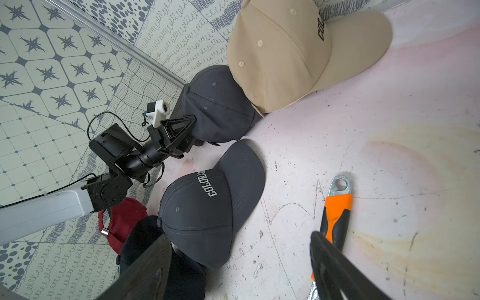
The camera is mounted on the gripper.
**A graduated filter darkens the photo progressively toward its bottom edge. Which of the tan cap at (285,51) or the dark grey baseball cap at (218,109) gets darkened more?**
the dark grey baseball cap

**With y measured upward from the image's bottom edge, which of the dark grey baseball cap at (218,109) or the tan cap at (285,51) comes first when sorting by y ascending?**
the dark grey baseball cap

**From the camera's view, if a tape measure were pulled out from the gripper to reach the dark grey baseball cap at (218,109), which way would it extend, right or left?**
left

